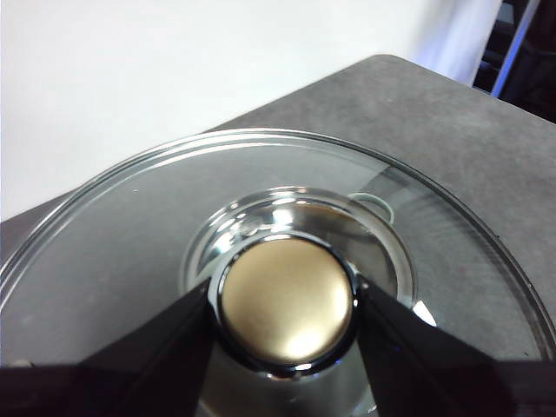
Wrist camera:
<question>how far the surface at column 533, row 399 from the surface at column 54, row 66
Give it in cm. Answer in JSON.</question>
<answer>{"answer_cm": 66.0}</answer>
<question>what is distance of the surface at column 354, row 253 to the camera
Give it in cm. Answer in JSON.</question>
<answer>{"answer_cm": 23.2}</answer>
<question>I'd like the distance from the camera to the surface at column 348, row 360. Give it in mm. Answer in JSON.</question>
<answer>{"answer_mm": 118}</answer>
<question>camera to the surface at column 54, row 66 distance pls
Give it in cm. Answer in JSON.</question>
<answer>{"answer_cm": 55.9}</answer>
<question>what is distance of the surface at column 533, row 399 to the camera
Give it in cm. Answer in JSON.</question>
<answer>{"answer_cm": 5.2}</answer>
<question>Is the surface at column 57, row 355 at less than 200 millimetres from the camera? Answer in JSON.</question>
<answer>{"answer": false}</answer>
